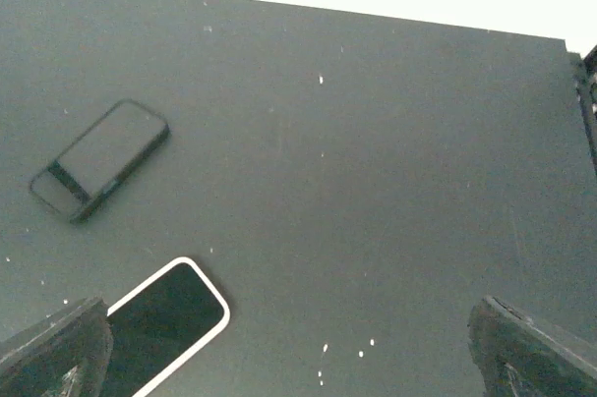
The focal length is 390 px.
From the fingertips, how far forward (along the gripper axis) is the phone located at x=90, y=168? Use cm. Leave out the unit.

29.9

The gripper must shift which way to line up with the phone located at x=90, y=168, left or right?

left

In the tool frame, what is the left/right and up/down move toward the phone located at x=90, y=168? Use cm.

left: 20.8, down: 9.2

